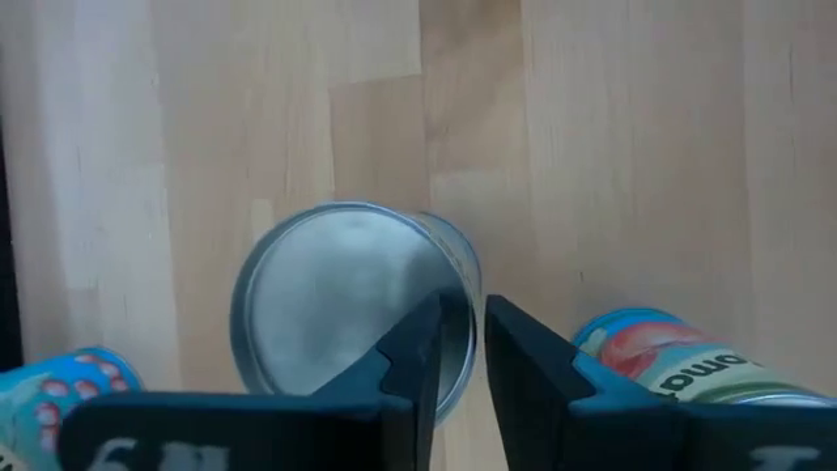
* **approach-axis distance from fingertips to the blue-sided can near [45, 387] (cm):** 6.1
* **sideways offset of the tomato can near [684, 365] from fingertips (cm):** 6.5 right
* **the blue-sided can near [45, 387] left/right from fingers (cm):** 18.4 left
* **required vertical fingertip shift to the blue-sided can near [45, 387], wrist frame (cm):** 7.4 down
